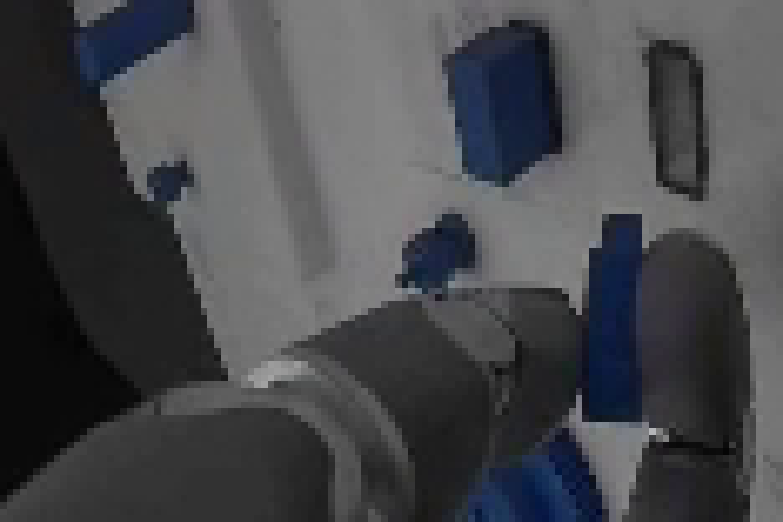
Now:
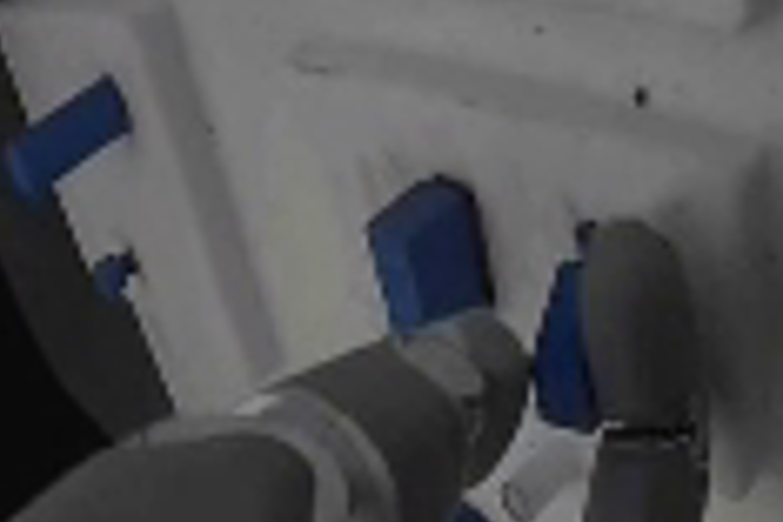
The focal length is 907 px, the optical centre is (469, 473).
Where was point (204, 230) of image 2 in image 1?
[263, 119]
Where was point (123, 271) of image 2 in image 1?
[174, 182]
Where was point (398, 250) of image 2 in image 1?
[475, 78]
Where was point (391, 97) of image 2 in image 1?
out of view
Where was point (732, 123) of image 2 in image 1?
out of view
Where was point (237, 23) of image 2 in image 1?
out of view
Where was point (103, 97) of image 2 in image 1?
out of view
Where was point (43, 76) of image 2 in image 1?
out of view
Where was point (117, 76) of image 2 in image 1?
out of view
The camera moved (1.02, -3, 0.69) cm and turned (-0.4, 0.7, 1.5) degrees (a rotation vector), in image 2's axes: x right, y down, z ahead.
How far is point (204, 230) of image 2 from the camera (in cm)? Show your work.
Same point in image 1: (263, 119)
Lens distortion: too large to triangulate
Depth ≈ 26.3 cm
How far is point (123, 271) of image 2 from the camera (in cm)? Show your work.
Same point in image 1: (174, 182)
Lens distortion: too large to triangulate
Depth ≈ 31.9 cm
